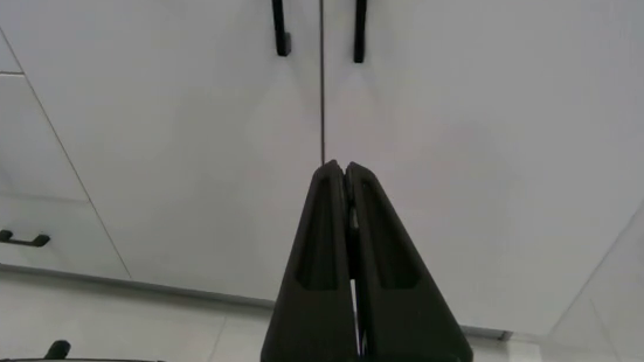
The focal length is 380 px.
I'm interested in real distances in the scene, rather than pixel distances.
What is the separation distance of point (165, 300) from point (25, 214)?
0.311 metres

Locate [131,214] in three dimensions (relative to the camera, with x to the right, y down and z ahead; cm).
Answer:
(-31.0, 5.5, 61.6)

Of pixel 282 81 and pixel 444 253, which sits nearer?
pixel 282 81

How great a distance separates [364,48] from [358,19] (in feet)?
0.094

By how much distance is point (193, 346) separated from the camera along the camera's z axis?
0.743 m

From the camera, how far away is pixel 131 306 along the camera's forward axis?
0.803m

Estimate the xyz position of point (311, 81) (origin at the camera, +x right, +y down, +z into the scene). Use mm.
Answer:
(-12, -110, 424)

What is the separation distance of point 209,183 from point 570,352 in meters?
0.706

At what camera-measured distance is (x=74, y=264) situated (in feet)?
2.429

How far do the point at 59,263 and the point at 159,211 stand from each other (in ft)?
1.065

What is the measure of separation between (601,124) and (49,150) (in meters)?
0.715

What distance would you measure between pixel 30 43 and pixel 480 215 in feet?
1.963

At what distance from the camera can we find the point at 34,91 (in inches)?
19.52

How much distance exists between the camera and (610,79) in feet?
1.236

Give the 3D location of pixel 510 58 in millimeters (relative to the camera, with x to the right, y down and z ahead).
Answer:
(186, -120, 379)

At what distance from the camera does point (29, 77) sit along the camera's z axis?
0.483 metres

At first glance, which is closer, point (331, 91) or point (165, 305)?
point (331, 91)

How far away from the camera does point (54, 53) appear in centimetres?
45.5

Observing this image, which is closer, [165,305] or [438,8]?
[438,8]

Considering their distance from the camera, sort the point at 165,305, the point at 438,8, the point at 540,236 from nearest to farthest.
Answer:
the point at 438,8, the point at 540,236, the point at 165,305

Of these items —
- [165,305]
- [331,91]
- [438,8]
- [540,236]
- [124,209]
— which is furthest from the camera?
[165,305]

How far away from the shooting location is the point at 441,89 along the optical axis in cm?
40.8

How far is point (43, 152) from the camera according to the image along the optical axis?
22.18 inches
